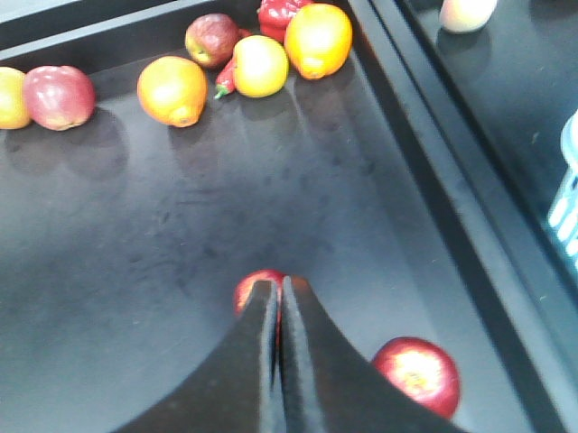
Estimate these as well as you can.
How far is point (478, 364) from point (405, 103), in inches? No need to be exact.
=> About 11 in
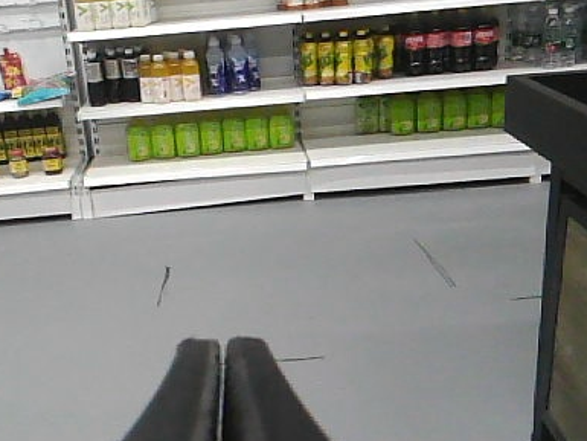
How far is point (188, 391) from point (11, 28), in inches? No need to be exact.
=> About 127 in
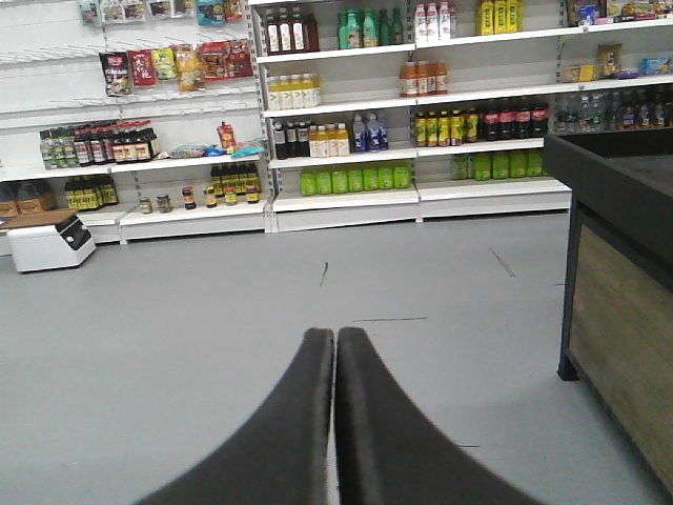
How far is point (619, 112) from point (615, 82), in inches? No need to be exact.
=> About 9 in
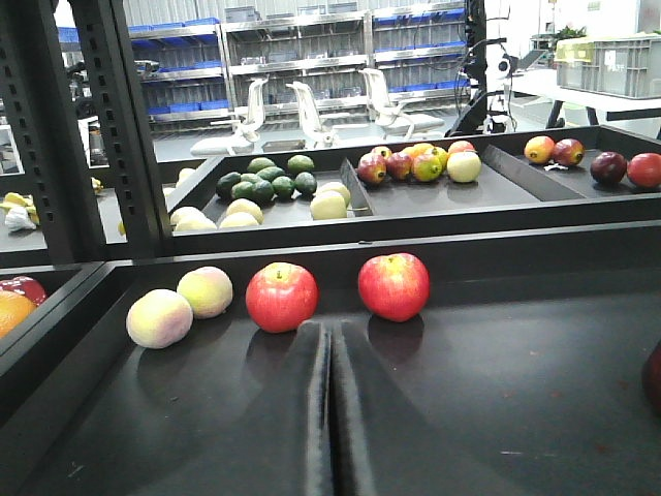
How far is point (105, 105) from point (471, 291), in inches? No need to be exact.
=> About 24 in
